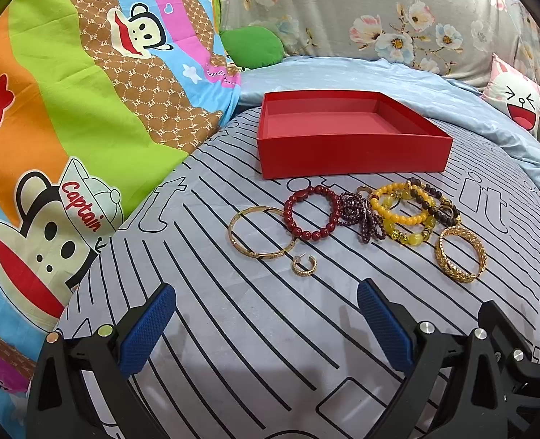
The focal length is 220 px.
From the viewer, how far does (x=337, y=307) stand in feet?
0.44

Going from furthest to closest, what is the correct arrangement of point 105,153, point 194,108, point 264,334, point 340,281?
point 194,108 > point 105,153 > point 340,281 > point 264,334

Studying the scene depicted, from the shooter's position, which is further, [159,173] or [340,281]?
[159,173]

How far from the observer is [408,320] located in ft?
0.23

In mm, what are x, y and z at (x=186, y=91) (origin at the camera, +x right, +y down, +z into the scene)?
(-178, -274, 396)

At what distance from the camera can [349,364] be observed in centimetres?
10.4

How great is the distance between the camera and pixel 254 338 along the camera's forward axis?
12.4 cm

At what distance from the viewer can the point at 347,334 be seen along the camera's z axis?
11.9cm

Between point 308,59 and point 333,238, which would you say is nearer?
point 333,238

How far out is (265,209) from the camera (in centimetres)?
21.0

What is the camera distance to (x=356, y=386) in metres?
0.09

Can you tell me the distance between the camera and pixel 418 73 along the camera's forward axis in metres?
0.71

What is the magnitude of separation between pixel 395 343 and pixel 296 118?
0.39m

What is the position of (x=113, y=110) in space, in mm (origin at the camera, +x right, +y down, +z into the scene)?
(-247, -172, 255)

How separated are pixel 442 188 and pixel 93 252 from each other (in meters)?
0.45

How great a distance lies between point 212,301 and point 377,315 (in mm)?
108

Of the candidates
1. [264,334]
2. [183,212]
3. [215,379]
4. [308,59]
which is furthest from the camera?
[308,59]

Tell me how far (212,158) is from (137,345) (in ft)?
0.88

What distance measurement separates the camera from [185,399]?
3.68 inches

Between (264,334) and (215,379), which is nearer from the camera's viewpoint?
(215,379)

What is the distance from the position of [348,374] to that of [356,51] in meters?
1.31

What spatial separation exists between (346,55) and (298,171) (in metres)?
1.12

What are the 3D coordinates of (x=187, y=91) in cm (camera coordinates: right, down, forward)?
(-17.7, -27.9, 40.1)
